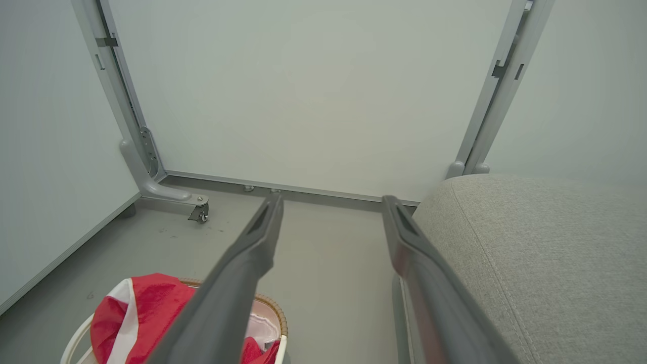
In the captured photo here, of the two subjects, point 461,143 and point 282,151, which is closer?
point 461,143

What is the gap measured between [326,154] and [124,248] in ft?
2.070

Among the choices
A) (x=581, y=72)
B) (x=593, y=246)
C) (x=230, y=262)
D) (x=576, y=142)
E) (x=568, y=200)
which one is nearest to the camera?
(x=230, y=262)

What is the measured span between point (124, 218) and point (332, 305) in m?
0.711

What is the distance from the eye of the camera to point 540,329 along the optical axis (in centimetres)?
21.6

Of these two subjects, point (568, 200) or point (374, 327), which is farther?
point (374, 327)

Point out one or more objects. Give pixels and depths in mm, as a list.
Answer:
- grey seat (546, 263): 261 mm
- clothing (136, 314): 381 mm

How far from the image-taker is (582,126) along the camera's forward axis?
591mm

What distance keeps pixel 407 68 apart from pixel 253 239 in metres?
0.628

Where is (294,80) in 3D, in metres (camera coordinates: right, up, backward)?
(-0.074, 0.263, -0.644)

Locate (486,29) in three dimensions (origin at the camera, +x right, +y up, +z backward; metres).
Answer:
(0.357, 0.333, -0.527)

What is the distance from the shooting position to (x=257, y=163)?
2.625 ft

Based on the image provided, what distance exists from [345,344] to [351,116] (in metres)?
0.539

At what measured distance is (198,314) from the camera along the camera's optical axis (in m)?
0.060

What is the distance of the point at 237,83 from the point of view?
66.8 centimetres

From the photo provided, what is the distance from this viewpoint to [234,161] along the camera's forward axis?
2.653 feet

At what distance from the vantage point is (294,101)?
67.4 centimetres

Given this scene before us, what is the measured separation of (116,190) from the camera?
668 mm
